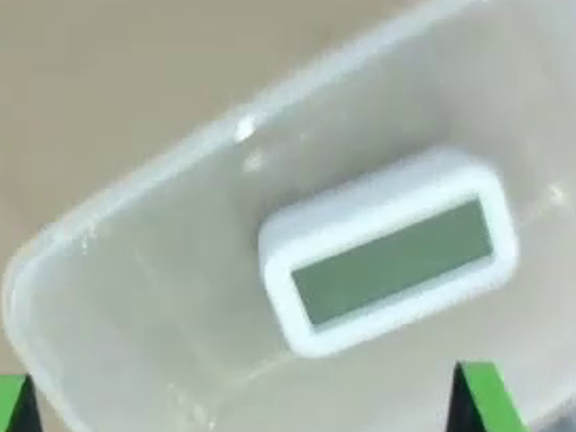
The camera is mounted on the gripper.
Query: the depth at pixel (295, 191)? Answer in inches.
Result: ~18 in
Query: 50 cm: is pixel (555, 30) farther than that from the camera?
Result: no
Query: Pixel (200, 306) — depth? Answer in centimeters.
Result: ~46 cm
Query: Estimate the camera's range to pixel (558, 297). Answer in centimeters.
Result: ~44 cm
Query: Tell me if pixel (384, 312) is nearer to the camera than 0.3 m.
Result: no
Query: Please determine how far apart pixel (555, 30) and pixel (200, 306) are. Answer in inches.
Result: ~10 in
